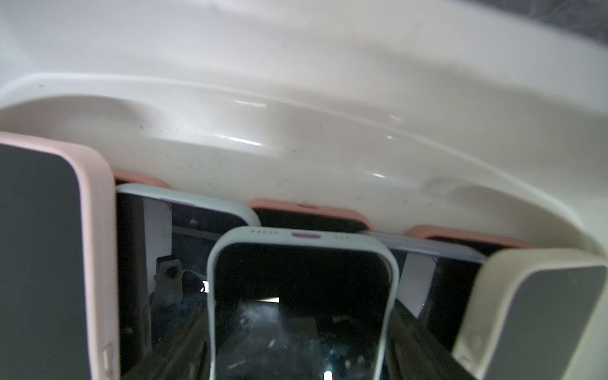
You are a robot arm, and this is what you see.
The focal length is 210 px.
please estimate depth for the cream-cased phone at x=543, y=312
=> 0.095 m
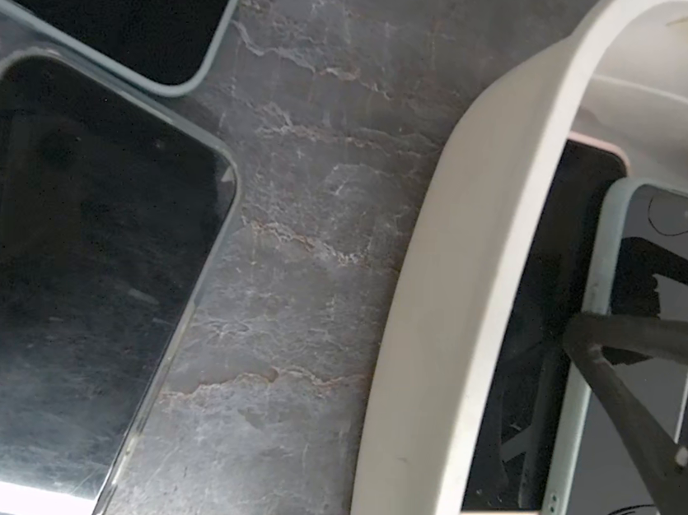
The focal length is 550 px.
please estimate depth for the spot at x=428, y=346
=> 0.174 m
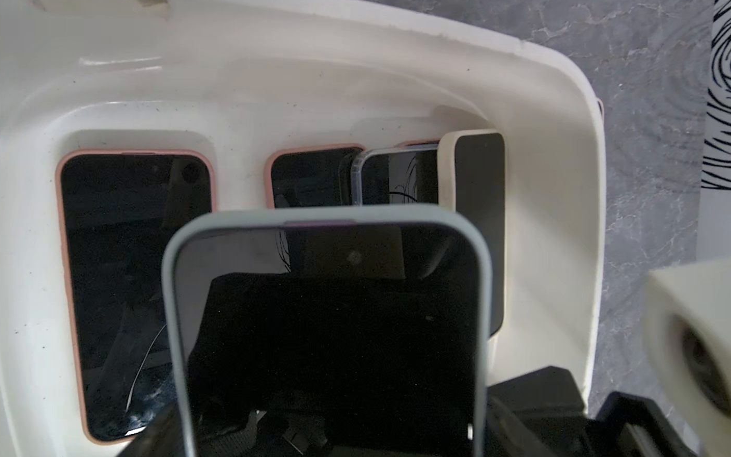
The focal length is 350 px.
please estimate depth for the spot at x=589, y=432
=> 0.153 m
